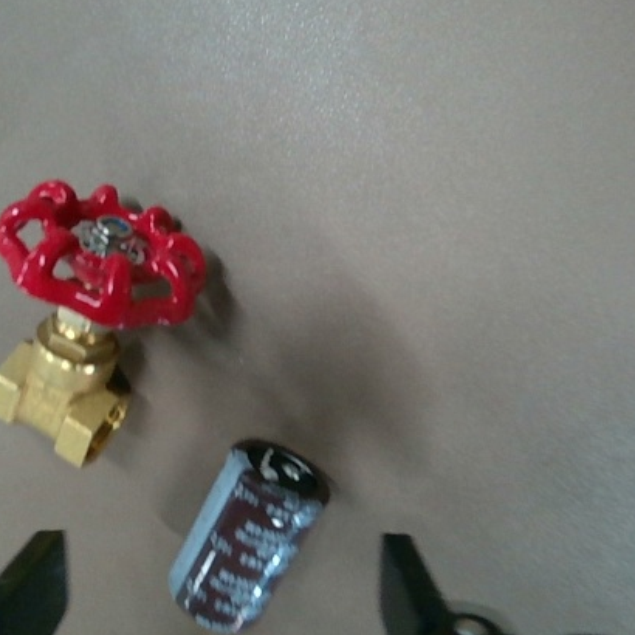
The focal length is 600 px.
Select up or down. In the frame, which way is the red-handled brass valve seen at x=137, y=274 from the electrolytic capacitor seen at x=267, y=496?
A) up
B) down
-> A
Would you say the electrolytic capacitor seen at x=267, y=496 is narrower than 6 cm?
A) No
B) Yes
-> B
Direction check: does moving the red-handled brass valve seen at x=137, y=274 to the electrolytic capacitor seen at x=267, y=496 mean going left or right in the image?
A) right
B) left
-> A
